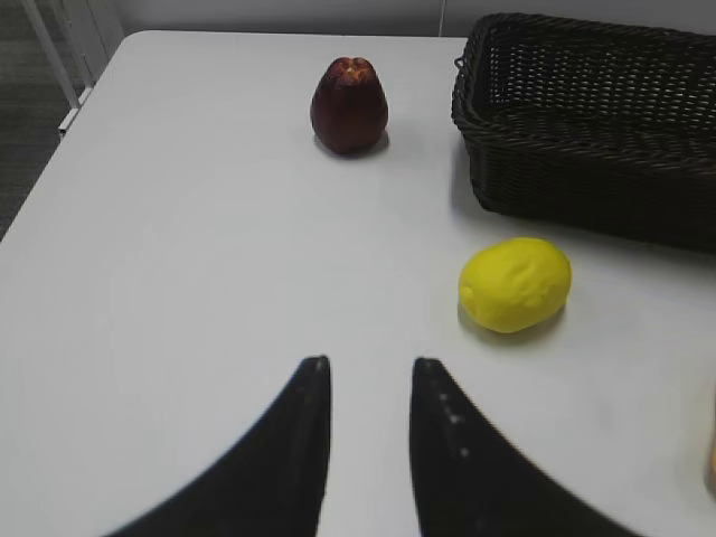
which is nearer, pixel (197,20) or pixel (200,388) pixel (200,388)
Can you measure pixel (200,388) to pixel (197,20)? 47.8 centimetres
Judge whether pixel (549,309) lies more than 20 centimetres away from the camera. yes
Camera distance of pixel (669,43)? 47.4 centimetres
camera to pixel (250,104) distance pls 55.5 centimetres
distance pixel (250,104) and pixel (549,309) 35.8 centimetres
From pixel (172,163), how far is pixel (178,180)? 2.5 centimetres
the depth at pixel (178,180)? 48.3 centimetres
